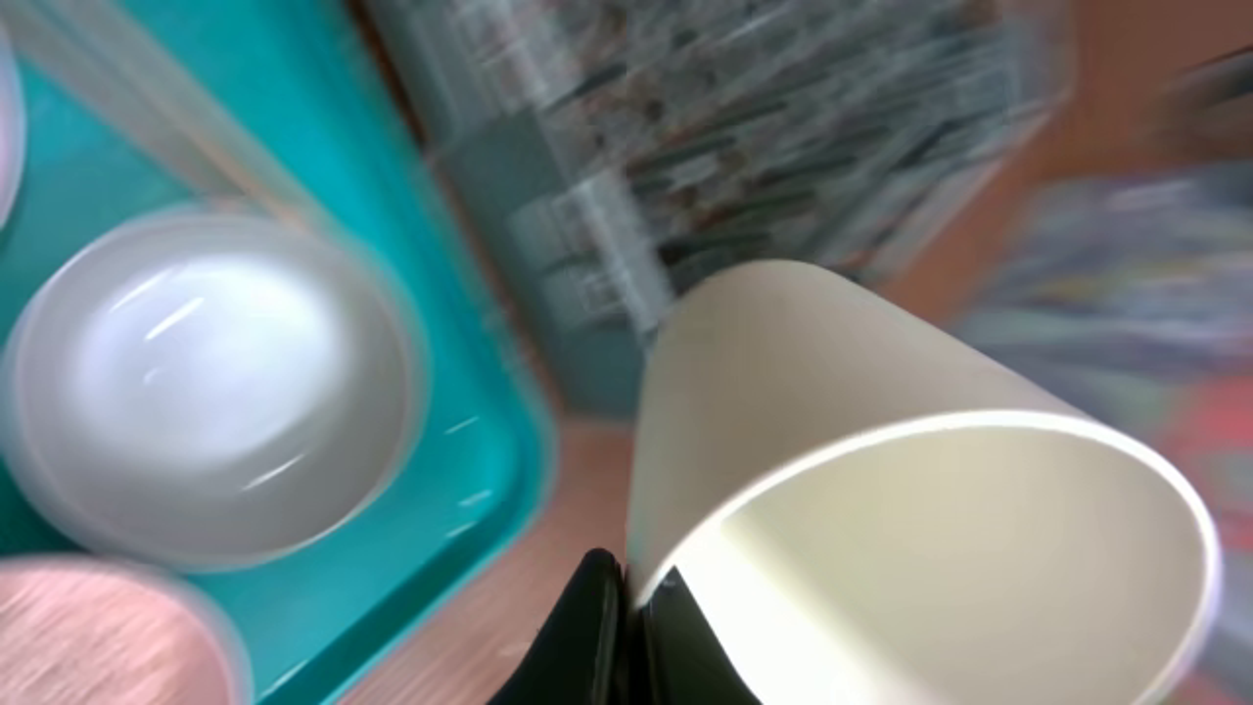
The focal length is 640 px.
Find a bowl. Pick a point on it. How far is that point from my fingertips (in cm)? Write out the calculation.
Where the fingertips would meet: pixel (623, 579), depth ≈ 9.5 cm
Bowl: pixel (216, 375), depth ≈ 23.8 cm
Ahead = object depth - fingertip depth = 23.8 - 9.5 = 14.3 cm
Right of the fingertips ≈ -15.5 cm
Down from the fingertips ≈ -2.6 cm
Distance = sqrt(ahead^2 + right^2 + down^2) = sqrt(14.3^2 + (-15.5)^2 + (-2.6)^2) = 21.2 cm
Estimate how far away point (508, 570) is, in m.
0.330
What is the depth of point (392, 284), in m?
0.282
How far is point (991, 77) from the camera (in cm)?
51.2
